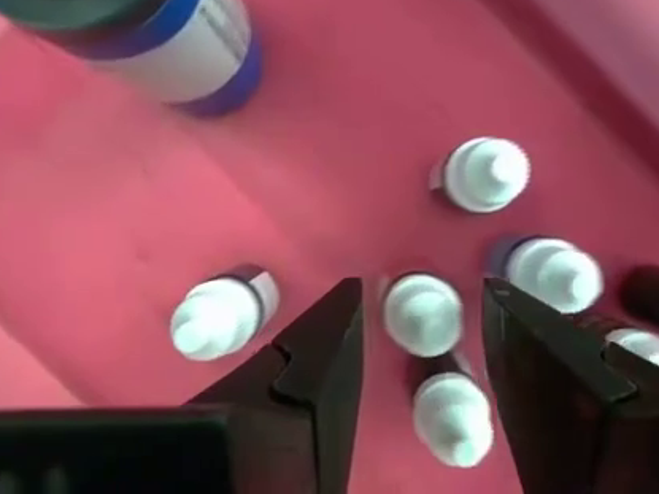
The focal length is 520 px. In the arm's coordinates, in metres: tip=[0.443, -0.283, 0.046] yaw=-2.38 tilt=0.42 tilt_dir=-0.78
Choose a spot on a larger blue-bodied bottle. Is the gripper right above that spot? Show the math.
Larger blue-bodied bottle: at (164, 18)
Where the gripper would land: (428, 296)
Error right in the image: about -0.046 m
Error up in the image: about 0.048 m
Image right, in the arm's axes = (cos(yaw), sin(yaw)) = (cos(-2.38), sin(-2.38)) = (-0.724, -0.690)
Image up, in the arm's axes = (-sin(yaw), cos(yaw)) = (0.690, -0.724)
Move = error right * image right + error up * image up = -0.046 * (-0.724, -0.690) + 0.048 * (0.690, -0.724) = (0.066, -0.003) m
Goal = tip + move = (0.443, -0.283) + (0.066, -0.003) = (0.509, -0.286) m
Distance to move = sqrt(0.066^2 + (-0.003)^2) = 0.066 m
Lined up (within 0.02 m)? 0.066 >= 0.02, so no
